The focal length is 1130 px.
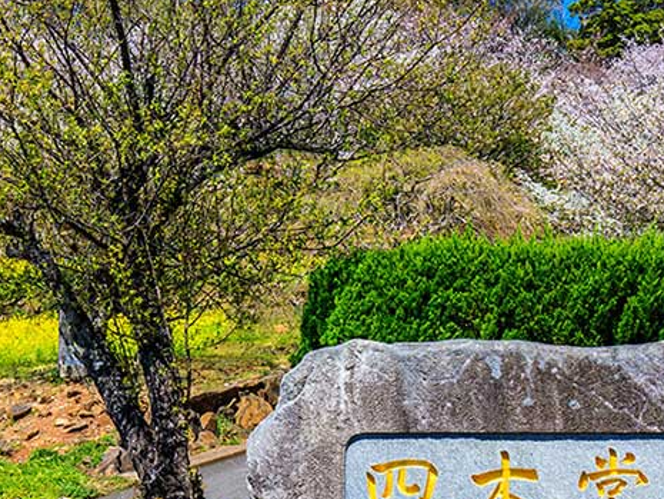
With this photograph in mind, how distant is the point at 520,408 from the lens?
550 centimetres

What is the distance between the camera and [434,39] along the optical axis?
7242 mm

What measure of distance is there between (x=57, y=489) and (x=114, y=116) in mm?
4142

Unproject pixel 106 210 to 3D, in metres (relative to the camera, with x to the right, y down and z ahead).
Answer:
(-1.17, -0.20, 5.91)

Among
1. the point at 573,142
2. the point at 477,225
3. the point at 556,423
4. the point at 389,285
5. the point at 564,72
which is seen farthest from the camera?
the point at 564,72

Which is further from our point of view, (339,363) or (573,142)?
(573,142)

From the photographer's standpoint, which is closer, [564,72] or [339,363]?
[339,363]

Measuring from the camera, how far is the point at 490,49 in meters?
20.7

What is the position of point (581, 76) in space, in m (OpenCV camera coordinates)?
(5.56, -3.85, 24.88)

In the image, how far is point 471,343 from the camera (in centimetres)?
561

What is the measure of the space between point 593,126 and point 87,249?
1103 centimetres

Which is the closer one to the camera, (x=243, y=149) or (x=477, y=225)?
(x=243, y=149)

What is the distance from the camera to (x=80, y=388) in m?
11.8

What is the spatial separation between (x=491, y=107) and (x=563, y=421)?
8808 millimetres

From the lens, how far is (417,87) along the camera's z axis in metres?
7.26

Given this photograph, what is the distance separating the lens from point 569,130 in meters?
15.7

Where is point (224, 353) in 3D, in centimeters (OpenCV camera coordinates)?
(-135, 131, 1433)

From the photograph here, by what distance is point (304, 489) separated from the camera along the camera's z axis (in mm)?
5663

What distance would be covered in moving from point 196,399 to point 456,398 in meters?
6.09

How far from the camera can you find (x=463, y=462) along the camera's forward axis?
557 cm

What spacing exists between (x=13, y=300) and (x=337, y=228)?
201cm

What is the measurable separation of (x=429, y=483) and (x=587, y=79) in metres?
19.2

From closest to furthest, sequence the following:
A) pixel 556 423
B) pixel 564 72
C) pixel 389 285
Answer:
pixel 556 423 → pixel 389 285 → pixel 564 72
